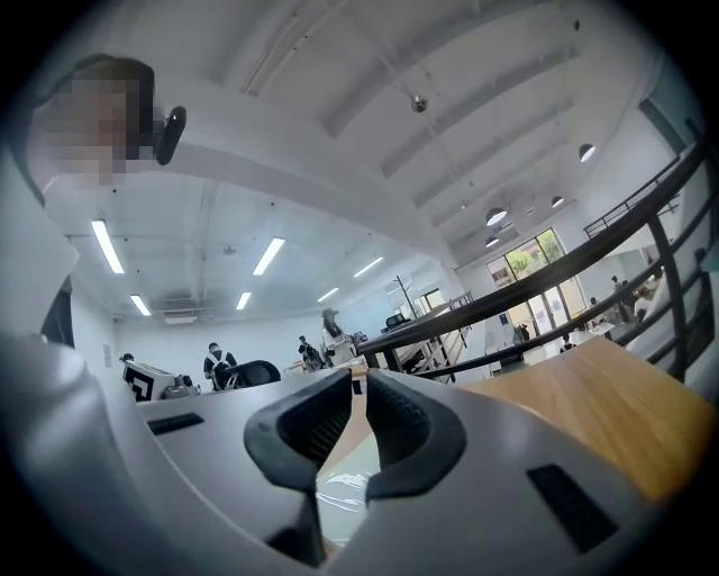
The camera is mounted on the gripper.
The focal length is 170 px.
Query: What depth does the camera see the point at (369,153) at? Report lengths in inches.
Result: About 101.7 inches.
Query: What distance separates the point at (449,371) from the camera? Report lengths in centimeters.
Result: About 67.4 centimeters.
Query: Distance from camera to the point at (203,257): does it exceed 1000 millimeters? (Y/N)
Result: Y.
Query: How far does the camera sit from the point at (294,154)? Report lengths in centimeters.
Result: About 114.4 centimeters.
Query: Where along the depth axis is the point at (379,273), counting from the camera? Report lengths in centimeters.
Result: About 642.2 centimeters.
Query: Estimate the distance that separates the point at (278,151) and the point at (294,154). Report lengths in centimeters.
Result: About 17.5 centimeters.
